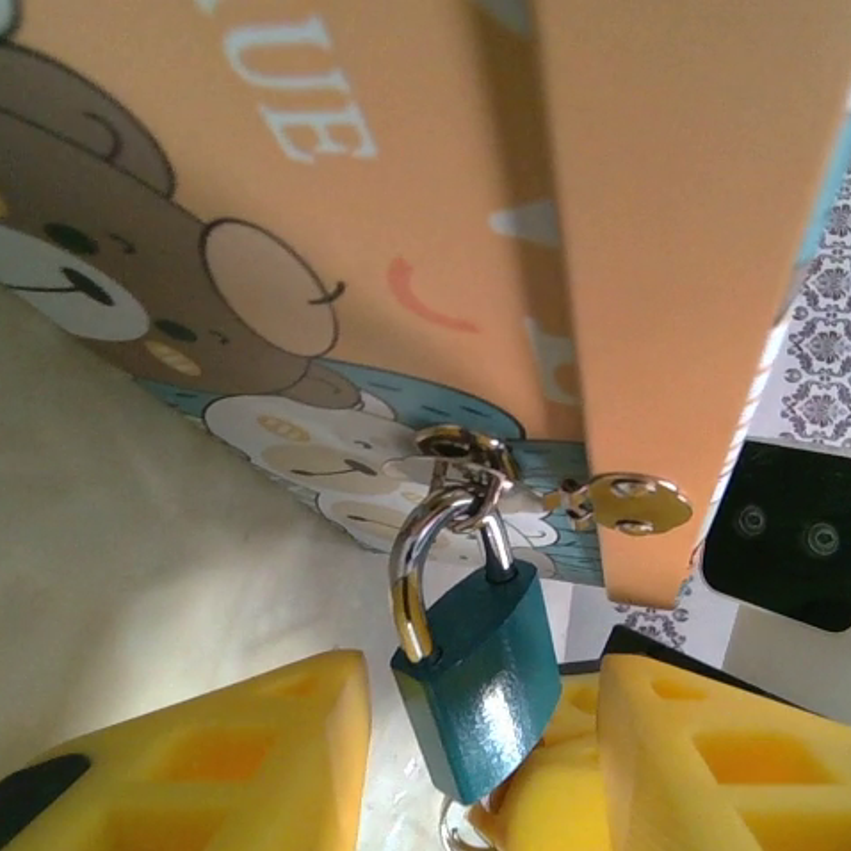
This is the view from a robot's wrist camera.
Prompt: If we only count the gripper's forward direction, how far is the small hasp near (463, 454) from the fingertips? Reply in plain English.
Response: Looking down the gripper's axis, the fingertips are behind the small hasp near (463, 454) by 7 millimetres.

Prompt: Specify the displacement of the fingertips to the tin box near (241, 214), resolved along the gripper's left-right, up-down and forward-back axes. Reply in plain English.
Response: Measured from the fingertips in the gripper frame, the tin box near (241, 214) lies 19 millimetres to the left, 63 millimetres up and 14 millimetres back.

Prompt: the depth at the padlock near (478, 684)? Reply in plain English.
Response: The padlock near (478, 684) lies at roughly 95 millimetres from the camera.

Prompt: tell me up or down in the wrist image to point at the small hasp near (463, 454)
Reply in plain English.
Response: In the camera picture, the vertical way to aim at the small hasp near (463, 454) is up.

